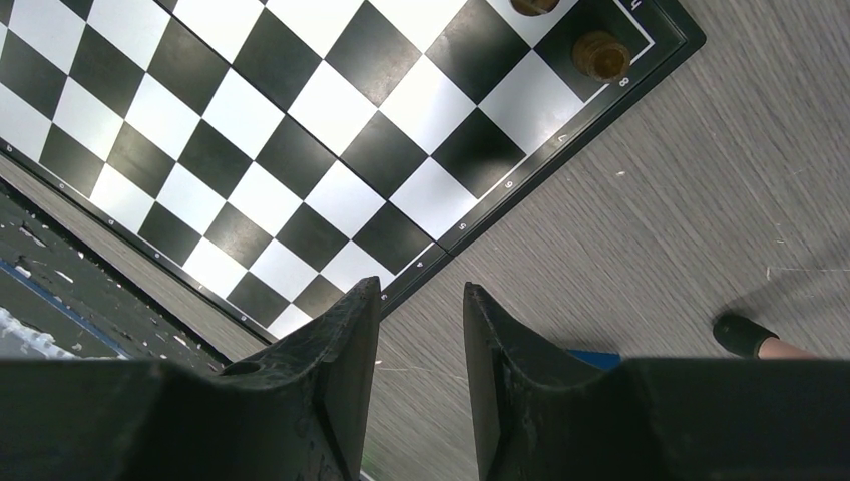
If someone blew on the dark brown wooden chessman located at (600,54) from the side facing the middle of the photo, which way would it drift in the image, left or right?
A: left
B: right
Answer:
B
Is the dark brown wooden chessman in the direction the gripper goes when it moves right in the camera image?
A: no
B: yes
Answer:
B
